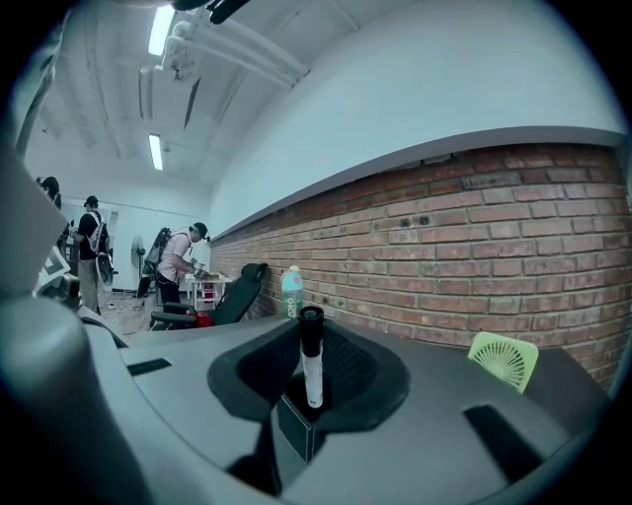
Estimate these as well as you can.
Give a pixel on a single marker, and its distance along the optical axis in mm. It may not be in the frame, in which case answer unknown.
(x=313, y=367), 106 millimeters
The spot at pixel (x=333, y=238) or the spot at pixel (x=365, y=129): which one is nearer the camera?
The spot at pixel (x=365, y=129) is closer.
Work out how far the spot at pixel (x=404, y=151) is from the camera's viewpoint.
About 425 millimeters from the camera.
